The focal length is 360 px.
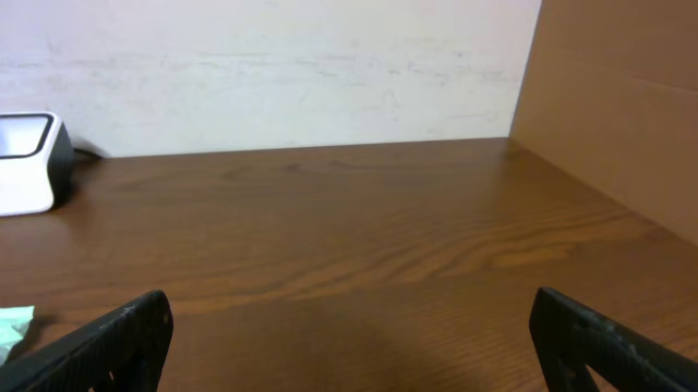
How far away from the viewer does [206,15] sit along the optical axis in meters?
0.47

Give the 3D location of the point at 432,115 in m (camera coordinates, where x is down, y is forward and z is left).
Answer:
(-0.137, 0.614, -0.150)

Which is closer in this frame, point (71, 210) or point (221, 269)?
point (221, 269)

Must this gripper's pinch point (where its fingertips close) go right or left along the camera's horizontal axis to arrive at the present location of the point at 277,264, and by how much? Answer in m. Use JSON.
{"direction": "left", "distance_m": 0.066}

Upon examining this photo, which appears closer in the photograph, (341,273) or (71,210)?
(341,273)

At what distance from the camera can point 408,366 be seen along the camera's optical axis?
25.5 cm

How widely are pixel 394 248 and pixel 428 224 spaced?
64 mm

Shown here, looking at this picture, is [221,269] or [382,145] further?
[382,145]

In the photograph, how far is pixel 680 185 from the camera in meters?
0.41

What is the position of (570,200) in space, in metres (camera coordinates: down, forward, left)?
(0.009, 0.470, -0.301)

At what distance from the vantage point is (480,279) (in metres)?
0.34

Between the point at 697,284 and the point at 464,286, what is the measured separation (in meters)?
0.23

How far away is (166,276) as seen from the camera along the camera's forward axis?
32.6 cm

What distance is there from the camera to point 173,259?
346mm

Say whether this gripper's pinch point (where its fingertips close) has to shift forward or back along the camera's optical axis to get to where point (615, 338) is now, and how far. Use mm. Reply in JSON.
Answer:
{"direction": "back", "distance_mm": 27}

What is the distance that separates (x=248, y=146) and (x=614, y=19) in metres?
0.55

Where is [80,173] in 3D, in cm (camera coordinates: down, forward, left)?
(-2.9, 48.3, 36.6)

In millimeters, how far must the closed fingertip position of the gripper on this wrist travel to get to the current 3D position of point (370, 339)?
197

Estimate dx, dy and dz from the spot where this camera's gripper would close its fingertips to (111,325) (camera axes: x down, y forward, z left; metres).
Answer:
(-0.007, -0.021, 0.049)

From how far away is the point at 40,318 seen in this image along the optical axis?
28.0 centimetres

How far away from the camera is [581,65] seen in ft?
1.68

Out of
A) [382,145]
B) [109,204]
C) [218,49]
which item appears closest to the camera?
[109,204]

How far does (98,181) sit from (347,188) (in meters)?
0.33

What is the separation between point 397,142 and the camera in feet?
2.04

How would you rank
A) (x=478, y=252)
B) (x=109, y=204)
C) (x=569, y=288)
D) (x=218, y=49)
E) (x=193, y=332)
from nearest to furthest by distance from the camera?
(x=193, y=332) → (x=569, y=288) → (x=478, y=252) → (x=109, y=204) → (x=218, y=49)

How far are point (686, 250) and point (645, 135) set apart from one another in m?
0.15

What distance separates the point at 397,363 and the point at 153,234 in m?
0.28
